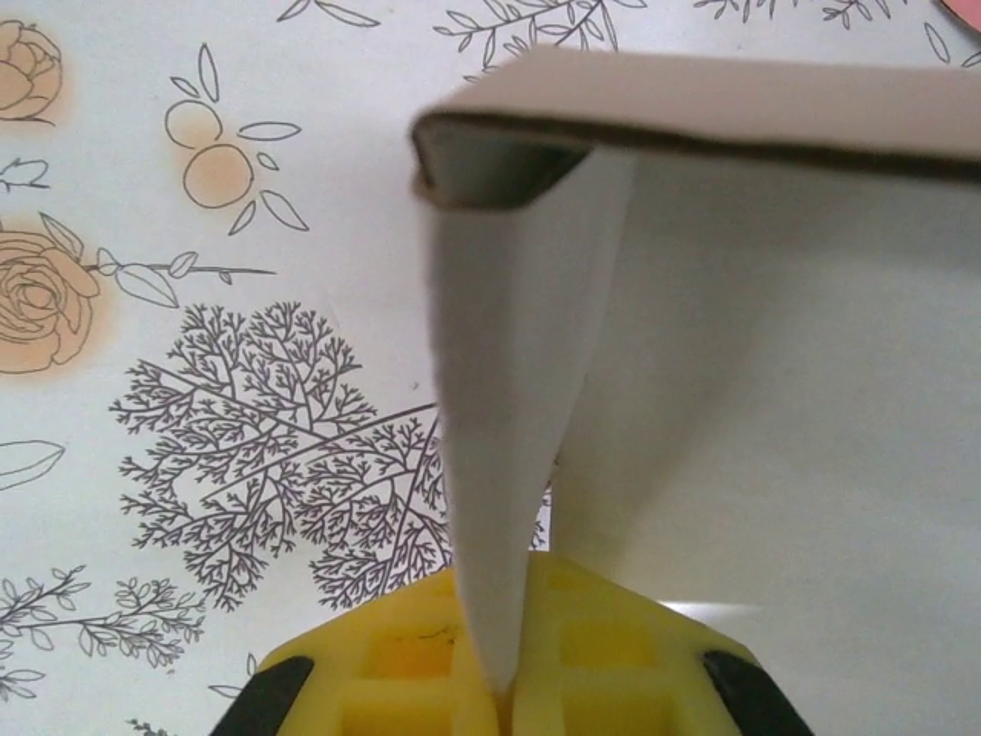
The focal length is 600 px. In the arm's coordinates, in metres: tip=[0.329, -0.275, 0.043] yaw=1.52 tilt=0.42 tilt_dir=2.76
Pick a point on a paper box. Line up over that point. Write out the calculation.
Paper box: at (707, 275)
Spot straight below the gripper: (486, 530)
Error right in the image ≈ 0.039 m
Error up in the image ≈ 0.050 m
Image right, in the arm's axes = (cos(yaw), sin(yaw)) = (cos(1.52), sin(1.52)) = (0.051, 0.999)
Image up, in the arm's axes = (-sin(yaw), cos(yaw)) = (-0.999, 0.051)
Move = error right × image right + error up × image up = 0.039 × (0.051, 0.999) + 0.050 × (-0.999, 0.051) = (-0.048, 0.042) m
Target = tip + move = (0.329, -0.275) + (-0.048, 0.042) = (0.281, -0.233) m
Length of the move = √((-0.048)² + 0.042²) = 0.064 m
Already lined up (within 0.02 m)? 0.064 ≥ 0.02, so no
